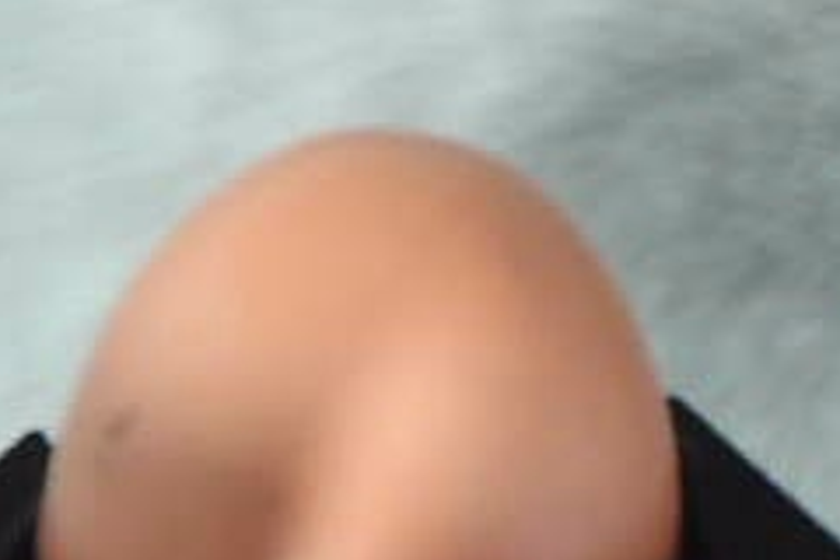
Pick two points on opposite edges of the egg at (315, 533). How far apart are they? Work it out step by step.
Physical size ≈ 3.9 cm
Edge pixels: (40, 533), (677, 533)
Size in the image = 677 − 40 = 637 px
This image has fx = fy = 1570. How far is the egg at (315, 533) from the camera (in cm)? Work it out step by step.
Depth = focal length × physical size ÷ size in the image = 1570 × 3.9 ÷ 637 = 9.6 cm
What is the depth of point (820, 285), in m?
0.179
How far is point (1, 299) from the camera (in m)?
0.196
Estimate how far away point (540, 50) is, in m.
0.188
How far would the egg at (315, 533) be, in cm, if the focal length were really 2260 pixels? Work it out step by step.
Depth = focal length × physical size ÷ size in the image = 2260 × 3.9 ÷ 637 = 13.8 cm
